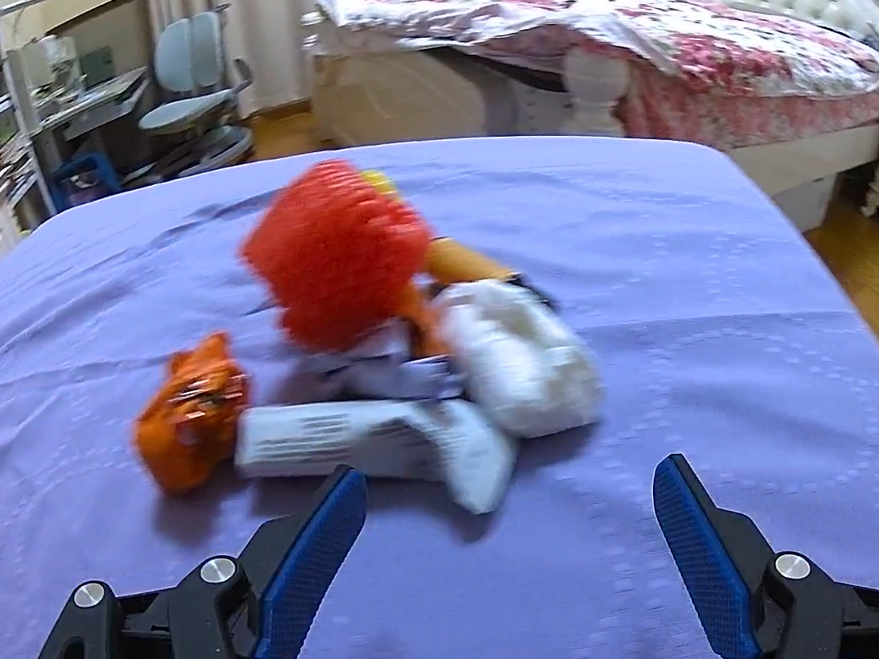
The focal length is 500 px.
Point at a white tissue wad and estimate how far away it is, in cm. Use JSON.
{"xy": [530, 374], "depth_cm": 16.8}
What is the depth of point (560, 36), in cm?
56.9
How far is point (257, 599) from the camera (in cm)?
6.6
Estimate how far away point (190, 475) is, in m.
0.150
